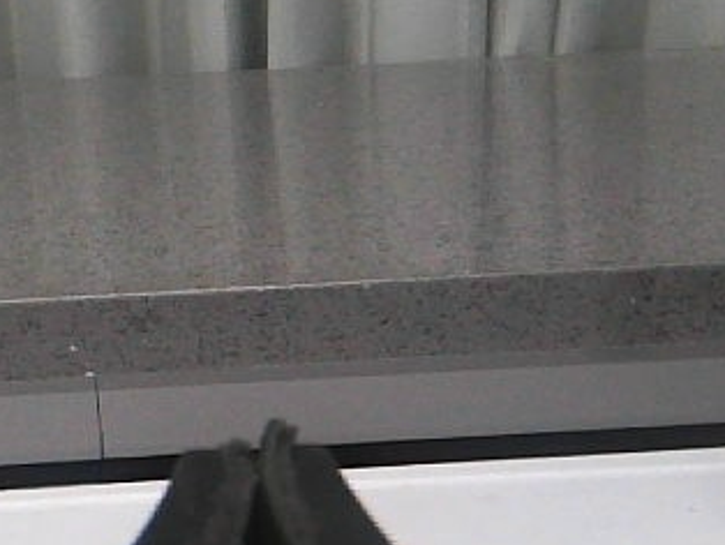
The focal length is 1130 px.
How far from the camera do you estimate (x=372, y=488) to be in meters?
0.537

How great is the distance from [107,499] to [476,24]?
0.740 metres

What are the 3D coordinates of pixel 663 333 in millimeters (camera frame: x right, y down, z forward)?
(138, 28, 540)

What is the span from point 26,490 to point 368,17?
721mm

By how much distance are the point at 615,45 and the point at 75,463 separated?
82.6cm

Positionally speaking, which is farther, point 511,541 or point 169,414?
point 169,414

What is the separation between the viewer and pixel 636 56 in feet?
3.661

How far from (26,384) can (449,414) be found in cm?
20.3

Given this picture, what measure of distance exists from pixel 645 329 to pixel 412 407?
0.372ft

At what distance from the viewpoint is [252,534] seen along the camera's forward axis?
109 millimetres

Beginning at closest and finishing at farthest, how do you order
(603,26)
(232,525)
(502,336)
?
(232,525), (502,336), (603,26)

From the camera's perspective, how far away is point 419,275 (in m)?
0.525

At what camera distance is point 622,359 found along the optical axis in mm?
550

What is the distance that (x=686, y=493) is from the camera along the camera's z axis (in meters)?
0.529

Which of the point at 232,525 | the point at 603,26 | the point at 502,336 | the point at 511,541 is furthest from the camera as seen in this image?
the point at 603,26

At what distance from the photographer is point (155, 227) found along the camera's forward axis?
1.990 ft

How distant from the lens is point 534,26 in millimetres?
1142

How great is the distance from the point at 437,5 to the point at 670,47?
254 mm

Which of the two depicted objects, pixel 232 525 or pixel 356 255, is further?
pixel 356 255

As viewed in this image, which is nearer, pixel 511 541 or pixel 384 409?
pixel 511 541

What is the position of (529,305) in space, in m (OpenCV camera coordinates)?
(0.076, 0.015, 0.528)

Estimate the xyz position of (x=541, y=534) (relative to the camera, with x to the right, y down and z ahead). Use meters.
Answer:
(0.076, 0.112, 0.498)

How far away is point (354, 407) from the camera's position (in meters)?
0.549
